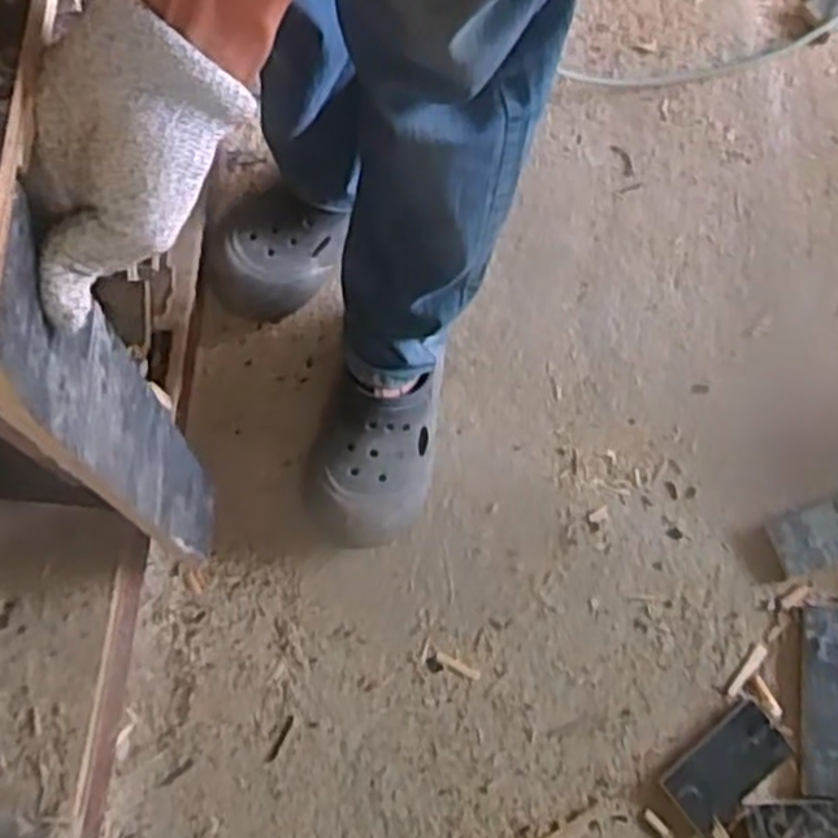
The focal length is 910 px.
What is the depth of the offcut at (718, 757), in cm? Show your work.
Edges: (680, 810), (771, 721)
True span ≈ 12.2 cm
Span in the image = √((771 − 680)² + (810 − 721)²) = 127 px
Distance = focal length × true span / span in the image = 910 × 12.2 / 127 = 87.4 cm
